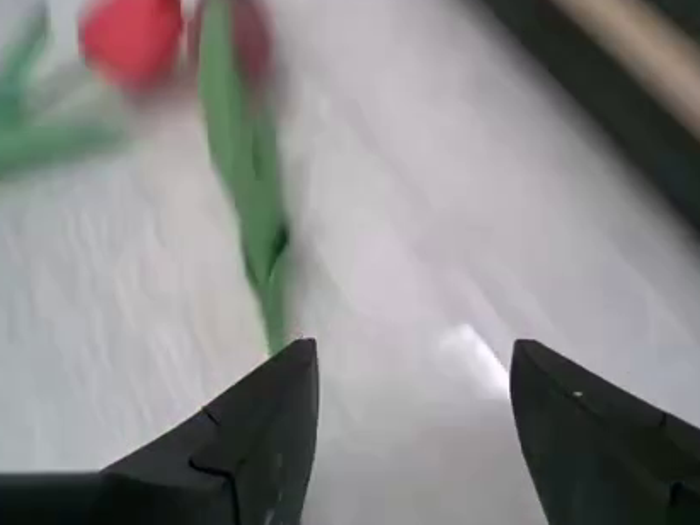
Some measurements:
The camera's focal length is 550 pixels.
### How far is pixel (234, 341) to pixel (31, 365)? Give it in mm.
approx. 83 mm

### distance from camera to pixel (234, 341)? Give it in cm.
approx. 19.3 cm

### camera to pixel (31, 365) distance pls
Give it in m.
approx. 0.210 m

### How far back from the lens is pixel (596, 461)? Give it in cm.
approx. 7.1 cm

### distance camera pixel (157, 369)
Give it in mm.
approx. 197 mm

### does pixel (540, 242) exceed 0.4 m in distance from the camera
nope

